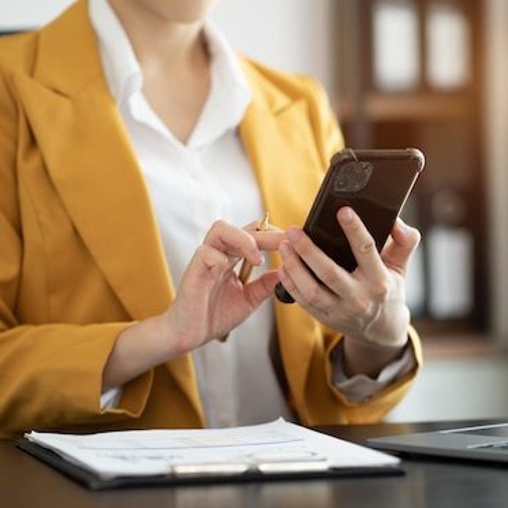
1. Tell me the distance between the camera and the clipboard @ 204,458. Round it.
roughly 4 ft
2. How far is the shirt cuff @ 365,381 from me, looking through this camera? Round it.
roughly 6 ft
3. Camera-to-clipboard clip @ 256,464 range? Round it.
roughly 4 ft
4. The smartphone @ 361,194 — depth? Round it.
roughly 5 ft
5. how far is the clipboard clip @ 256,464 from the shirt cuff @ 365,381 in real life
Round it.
roughly 2 ft
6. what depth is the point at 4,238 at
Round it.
roughly 6 ft
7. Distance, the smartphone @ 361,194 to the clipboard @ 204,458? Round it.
roughly 1 ft
